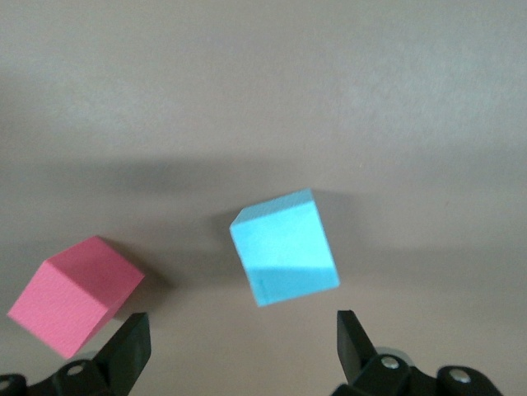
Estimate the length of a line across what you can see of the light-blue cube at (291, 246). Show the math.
Real span ~ 5.8 cm
Endpoints: (242, 262), (325, 236)
Apparent span = sqrt((325 - 242)**2 + (262 - 236)**2) = 87 px
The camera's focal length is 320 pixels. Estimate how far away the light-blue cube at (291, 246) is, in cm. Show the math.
Distance = focal length * real span / apparent span = 320 * 5.8 / 87 = 21.3 cm
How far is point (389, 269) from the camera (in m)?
0.267
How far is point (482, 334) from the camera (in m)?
0.271
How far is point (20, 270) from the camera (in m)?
0.304
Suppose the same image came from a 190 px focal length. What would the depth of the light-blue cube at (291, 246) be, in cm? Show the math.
Distance = focal length * real span / apparent span = 190 * 5.8 / 87 = 12.7 cm
